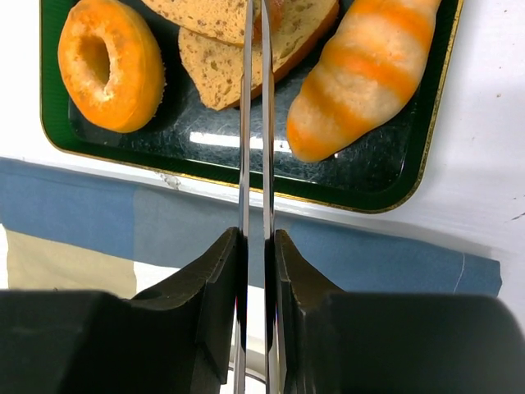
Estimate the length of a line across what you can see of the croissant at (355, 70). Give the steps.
True size ≈ 5.8 cm
Endpoints: (322, 51), (407, 101)
Apparent size = √((407 - 322)² + (101 - 51)²) = 99 px
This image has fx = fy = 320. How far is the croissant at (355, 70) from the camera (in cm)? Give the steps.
Depth = focal length · true size / apparent size = 320 · 5.8 / 99 = 18.7 cm
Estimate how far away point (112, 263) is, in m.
0.293
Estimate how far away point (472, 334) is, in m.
0.032
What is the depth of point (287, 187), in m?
0.228
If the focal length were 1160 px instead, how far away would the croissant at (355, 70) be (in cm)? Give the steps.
Depth = focal length · true size / apparent size = 1160 · 5.8 / 99 = 68.0 cm
